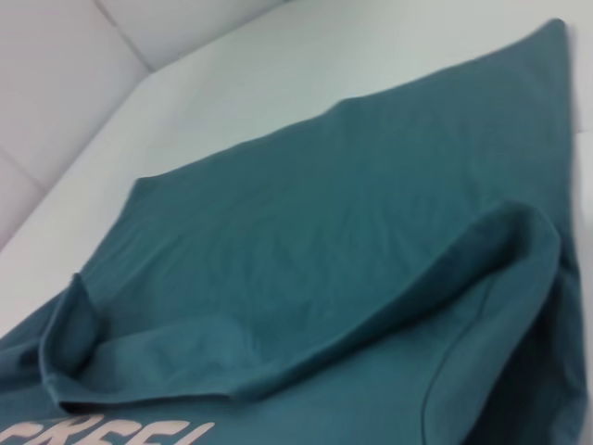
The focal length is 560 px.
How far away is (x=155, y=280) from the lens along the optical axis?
1.746ft

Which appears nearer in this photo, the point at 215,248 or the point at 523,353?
the point at 523,353

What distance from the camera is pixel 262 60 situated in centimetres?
84.2

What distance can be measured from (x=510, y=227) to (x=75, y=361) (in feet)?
1.184

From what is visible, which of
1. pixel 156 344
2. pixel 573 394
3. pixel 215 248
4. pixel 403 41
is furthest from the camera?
pixel 403 41

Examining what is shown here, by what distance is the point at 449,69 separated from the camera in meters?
0.509

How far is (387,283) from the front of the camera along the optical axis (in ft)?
1.156

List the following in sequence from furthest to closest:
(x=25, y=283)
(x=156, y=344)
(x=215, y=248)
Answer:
(x=25, y=283) > (x=215, y=248) > (x=156, y=344)

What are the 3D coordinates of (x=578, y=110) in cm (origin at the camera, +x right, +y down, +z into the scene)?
(18.4, -7.6, 37.8)

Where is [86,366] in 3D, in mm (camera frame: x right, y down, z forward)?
(-181, 120, 478)

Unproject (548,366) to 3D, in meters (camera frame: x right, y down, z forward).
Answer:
(0.114, 0.065, 0.261)

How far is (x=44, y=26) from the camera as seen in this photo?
1042mm

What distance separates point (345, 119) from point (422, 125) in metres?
0.105

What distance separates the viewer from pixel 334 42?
0.731m

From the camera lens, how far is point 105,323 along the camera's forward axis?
0.524m

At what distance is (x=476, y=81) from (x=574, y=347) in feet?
0.899

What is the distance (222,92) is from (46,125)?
391 millimetres

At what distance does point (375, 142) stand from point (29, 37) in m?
0.806

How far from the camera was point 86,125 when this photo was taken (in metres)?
1.095

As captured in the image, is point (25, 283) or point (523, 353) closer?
point (523, 353)

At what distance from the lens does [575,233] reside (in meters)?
0.309

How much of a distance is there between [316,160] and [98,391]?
0.270 m

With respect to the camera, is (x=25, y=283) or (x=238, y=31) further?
(x=238, y=31)
